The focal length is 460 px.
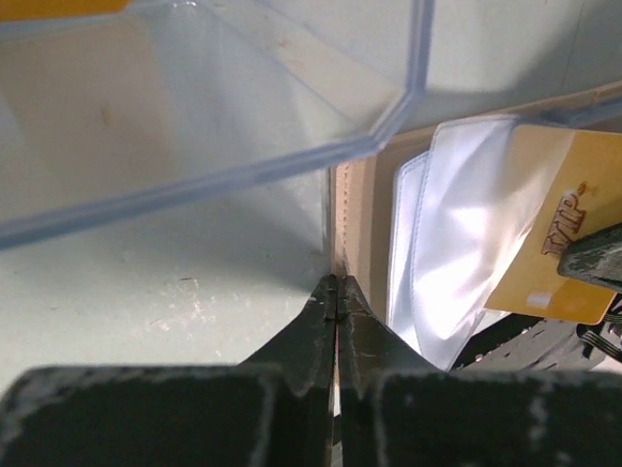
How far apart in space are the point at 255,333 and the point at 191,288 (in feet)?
0.103

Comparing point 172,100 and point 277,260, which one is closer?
point 172,100

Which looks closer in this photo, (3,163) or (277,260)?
(3,163)

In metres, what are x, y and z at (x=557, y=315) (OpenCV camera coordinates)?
(0.097, 0.032, 0.174)

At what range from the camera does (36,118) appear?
8.7 cm

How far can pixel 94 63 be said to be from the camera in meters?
0.086

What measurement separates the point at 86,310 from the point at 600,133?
0.156 m

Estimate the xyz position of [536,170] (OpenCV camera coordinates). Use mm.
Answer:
(76, -21, 149)

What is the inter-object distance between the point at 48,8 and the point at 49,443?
0.069m

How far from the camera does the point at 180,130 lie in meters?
0.100

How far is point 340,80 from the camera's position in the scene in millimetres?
110

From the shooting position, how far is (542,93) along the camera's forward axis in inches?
5.68

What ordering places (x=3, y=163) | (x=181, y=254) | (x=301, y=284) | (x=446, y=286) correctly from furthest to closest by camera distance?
(x=446, y=286)
(x=301, y=284)
(x=181, y=254)
(x=3, y=163)

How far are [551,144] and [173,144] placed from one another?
4.58 inches

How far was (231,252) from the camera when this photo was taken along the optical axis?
0.125 metres

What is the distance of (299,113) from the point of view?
0.110 meters

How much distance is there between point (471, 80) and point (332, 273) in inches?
2.81

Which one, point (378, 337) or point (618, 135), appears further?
point (618, 135)

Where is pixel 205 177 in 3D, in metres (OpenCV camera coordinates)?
(-0.025, -0.013, 0.109)

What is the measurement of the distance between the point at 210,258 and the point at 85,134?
4.4cm

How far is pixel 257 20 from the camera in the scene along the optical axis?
94mm

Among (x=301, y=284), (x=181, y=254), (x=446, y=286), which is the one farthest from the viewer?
(x=446, y=286)

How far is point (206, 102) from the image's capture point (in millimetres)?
99
